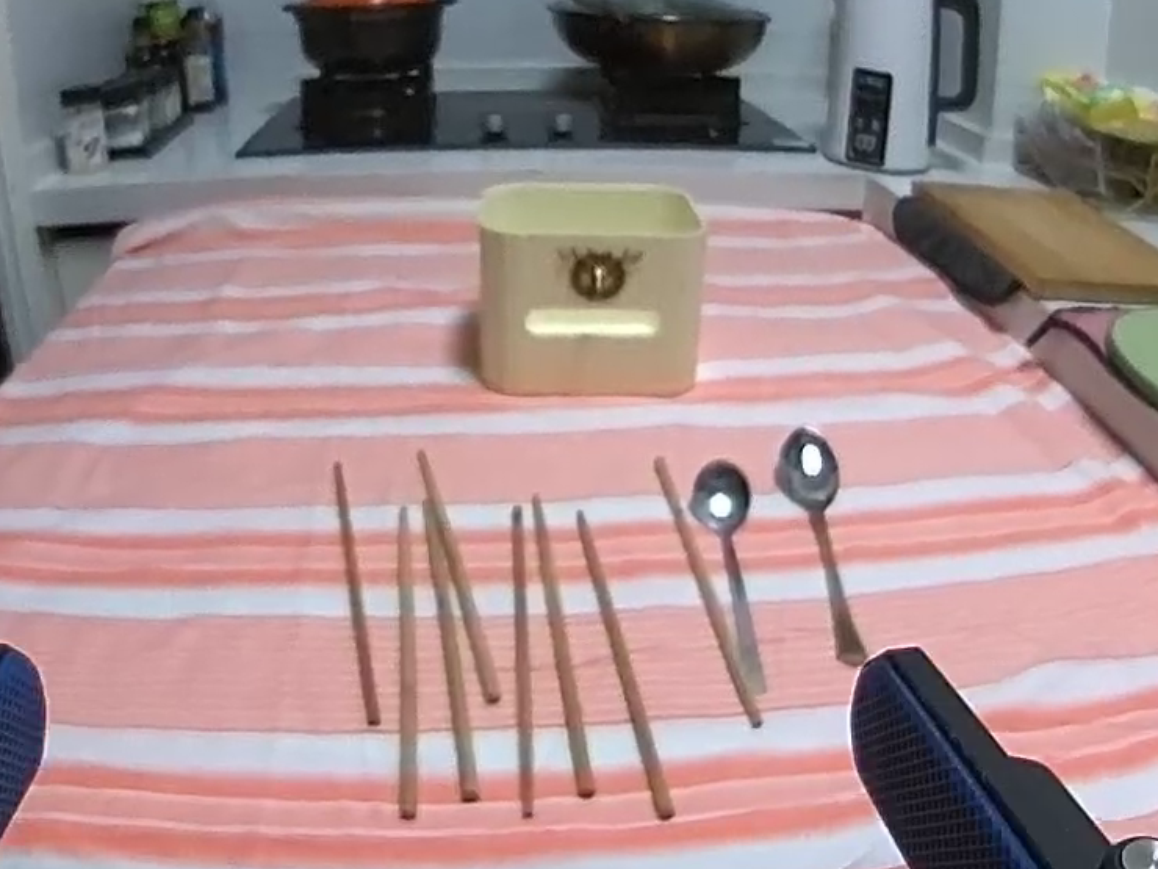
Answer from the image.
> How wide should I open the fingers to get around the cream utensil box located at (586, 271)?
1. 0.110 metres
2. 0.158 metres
2. 0.158 metres
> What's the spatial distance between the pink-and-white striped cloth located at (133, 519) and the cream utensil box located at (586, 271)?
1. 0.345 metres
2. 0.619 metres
1. 0.345 metres
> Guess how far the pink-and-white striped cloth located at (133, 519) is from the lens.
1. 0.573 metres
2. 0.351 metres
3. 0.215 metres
1. 0.573 metres
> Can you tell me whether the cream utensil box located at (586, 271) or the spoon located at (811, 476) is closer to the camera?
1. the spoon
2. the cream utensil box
1. the spoon
